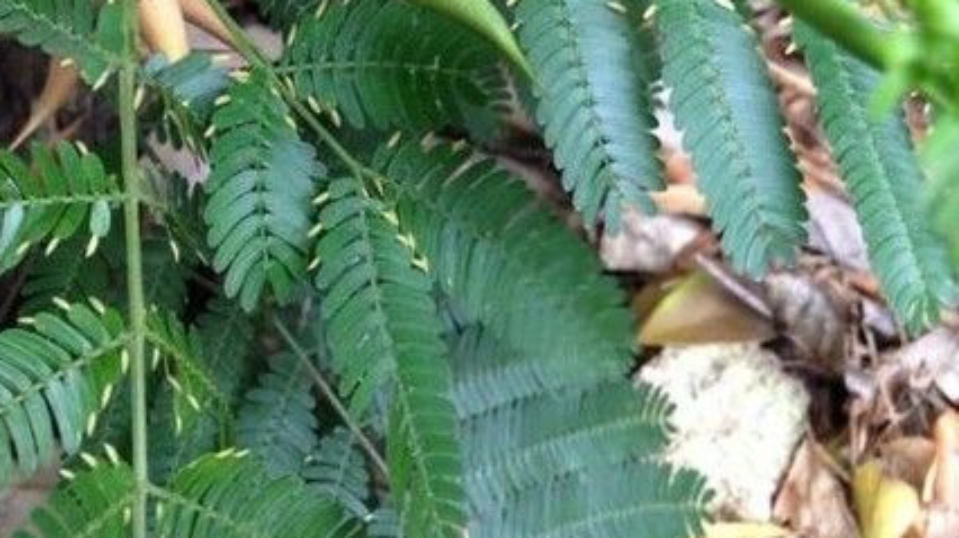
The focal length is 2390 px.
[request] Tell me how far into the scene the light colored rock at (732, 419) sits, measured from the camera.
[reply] 20 inches.
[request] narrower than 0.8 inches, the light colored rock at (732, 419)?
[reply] No.
